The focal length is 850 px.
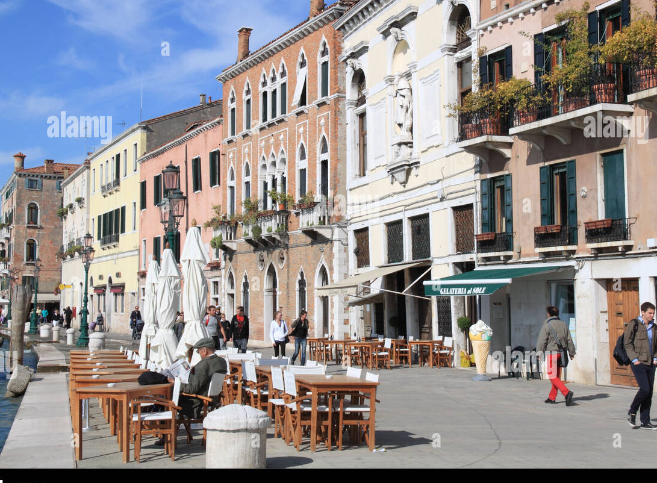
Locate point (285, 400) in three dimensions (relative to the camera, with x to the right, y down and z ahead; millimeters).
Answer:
(-530, 1942, 10414)

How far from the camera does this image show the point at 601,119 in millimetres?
16571

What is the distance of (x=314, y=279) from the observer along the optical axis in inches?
1232

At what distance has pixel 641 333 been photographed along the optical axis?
36.9 feet

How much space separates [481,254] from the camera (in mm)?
21035

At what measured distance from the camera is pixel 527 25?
770 inches

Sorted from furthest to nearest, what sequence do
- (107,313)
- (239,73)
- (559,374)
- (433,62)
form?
(107,313)
(239,73)
(433,62)
(559,374)

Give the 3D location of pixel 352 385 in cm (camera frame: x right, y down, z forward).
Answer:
(27, 164, 965)

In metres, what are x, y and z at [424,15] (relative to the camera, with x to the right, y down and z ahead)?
(2.79, -6.54, 24.44)

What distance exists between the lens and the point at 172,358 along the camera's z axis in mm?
15427

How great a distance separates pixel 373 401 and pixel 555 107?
1007 centimetres

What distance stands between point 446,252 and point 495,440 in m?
12.9

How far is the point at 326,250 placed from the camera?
30.4 metres

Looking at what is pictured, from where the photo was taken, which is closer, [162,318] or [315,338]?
[162,318]

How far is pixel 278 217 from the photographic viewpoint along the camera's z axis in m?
33.2

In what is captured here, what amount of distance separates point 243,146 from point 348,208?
30.9 ft

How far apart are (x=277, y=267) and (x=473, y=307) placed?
13.4 metres

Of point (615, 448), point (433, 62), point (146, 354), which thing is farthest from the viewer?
point (433, 62)

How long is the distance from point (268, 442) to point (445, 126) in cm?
1445

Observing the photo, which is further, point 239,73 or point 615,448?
point 239,73

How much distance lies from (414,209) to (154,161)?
84.7ft

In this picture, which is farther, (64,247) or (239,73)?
(64,247)
